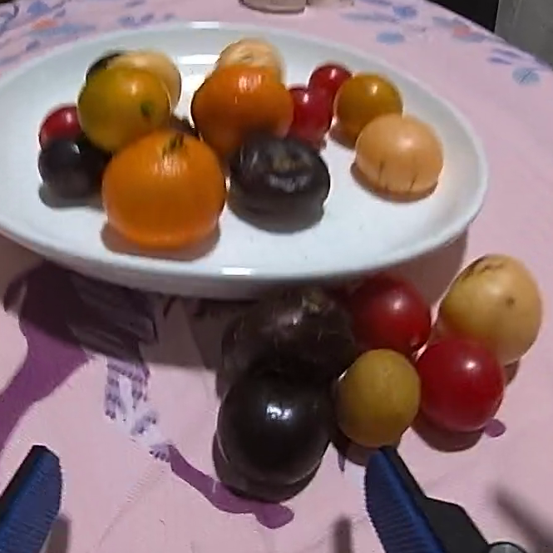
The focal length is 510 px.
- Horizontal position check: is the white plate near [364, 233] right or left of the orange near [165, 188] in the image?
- Right
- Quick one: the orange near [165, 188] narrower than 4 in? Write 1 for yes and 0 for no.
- 1
